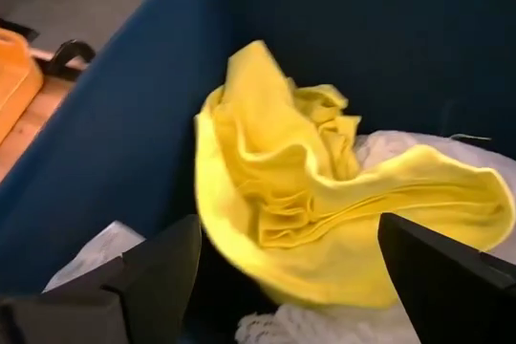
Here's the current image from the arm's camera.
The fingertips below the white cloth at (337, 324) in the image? No.
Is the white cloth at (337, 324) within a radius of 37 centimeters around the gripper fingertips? Yes.
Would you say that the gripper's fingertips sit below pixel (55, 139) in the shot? Yes.
